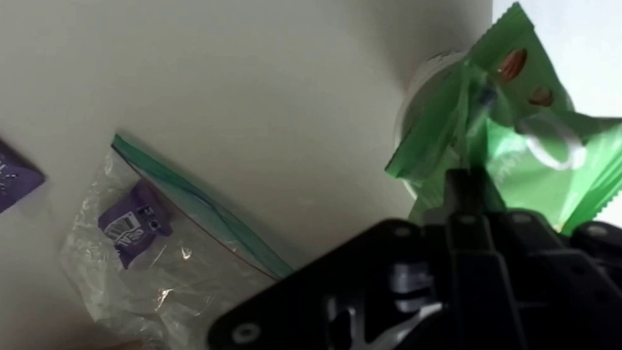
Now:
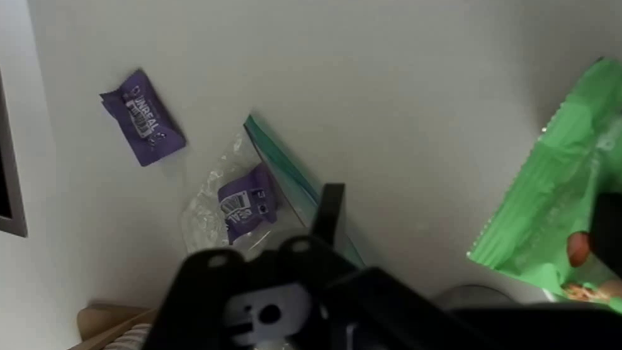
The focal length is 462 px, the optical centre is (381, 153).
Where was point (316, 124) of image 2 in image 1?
[192, 130]
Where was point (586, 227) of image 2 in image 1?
moved
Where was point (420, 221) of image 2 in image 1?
[314, 198]
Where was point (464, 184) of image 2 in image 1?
[347, 156]
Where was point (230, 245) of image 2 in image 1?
[125, 269]
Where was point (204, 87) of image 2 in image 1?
[53, 114]
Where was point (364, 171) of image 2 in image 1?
[251, 164]
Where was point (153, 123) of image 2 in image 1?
out of view
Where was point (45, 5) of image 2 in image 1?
out of view
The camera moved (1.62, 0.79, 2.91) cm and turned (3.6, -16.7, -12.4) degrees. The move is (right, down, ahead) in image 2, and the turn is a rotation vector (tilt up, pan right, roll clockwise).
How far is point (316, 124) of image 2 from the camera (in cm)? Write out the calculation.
Match in image 1: (192, 130)
Lens distortion: small
With the camera's turn undone = (192, 130) rotated by (-3.6, 16.7, 12.4) degrees = (341, 136)
Parallax in x = 341 - 316 = 25 px
Pixels from centre = 341 - 381 = -40 px
Depth = (focal length × move right - pixels from centre × move ahead) / parallax = (462 × 1.62 - (-40) × 2.91) / 25 = (748.44 - (-116.4)) / 25 = 864.84 / 25 = 34.6 cm
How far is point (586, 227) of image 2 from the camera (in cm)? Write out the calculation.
Match in image 1: it moved, so can't triangulate
Depth by eye ≈ 15.5 cm
